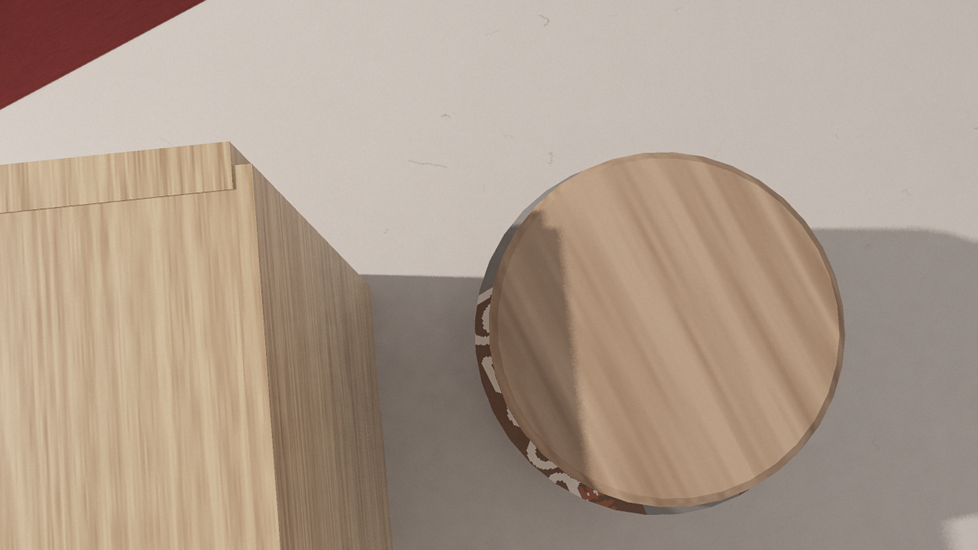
Q: What distance separates the jar near (659, 333) from the camera?
A: 8.7 in
Q: Pixel (731, 270) is how far from the jar near (659, 333)?
A: 0.9 in
Q: I'd like to know which is nearer the camera: pixel (616, 276) or pixel (191, 362).
A: Pixel (191, 362)
Q: If I drew a straight line from pixel (649, 233) to pixel (666, 222), how long would it be?
A: 0.2 in
Q: How much further away from here is pixel (649, 233) than pixel (55, 347)?
A: 2.2 in
